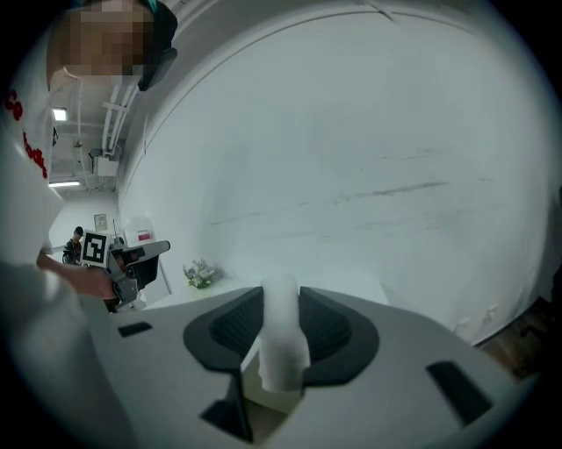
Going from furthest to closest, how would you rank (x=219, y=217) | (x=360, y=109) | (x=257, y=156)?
(x=219, y=217), (x=257, y=156), (x=360, y=109)

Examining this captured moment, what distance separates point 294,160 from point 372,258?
0.426m

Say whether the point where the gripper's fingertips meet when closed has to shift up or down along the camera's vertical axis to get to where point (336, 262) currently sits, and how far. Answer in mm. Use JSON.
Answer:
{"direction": "down", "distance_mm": 88}

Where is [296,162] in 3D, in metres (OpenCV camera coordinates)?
(0.049, -0.208, 0.437)

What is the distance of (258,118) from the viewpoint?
18.21 inches

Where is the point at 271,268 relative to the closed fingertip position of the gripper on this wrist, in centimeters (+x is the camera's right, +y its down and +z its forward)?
(-3.7, 14.2, 43.2)

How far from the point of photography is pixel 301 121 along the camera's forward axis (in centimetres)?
40.4

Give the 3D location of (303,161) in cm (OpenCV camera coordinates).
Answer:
(7.2, -20.7, 42.7)

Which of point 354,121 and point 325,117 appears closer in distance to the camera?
point 354,121

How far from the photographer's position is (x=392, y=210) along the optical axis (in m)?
0.343

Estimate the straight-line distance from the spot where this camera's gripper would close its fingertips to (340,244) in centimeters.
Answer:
37.4

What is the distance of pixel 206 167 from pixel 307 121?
0.529m

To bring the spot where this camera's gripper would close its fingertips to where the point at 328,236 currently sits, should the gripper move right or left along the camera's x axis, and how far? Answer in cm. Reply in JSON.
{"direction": "right", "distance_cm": 16.4}

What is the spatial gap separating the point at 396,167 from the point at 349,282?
1.348 feet

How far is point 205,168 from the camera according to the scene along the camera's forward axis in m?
0.609

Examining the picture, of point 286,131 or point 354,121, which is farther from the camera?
point 286,131

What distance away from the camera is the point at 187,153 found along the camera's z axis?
2.166 ft

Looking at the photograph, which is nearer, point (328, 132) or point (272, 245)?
point (328, 132)

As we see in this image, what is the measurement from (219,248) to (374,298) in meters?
0.692

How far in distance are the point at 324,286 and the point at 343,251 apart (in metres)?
0.155

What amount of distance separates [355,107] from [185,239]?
1.115 metres

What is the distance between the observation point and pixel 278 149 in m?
0.453

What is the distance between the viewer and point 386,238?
35.9cm

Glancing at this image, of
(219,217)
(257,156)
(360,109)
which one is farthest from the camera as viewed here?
(219,217)

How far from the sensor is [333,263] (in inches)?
17.25

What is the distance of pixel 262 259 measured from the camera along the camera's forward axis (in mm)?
548

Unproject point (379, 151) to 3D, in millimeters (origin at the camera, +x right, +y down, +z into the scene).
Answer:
(303, -222, 329)
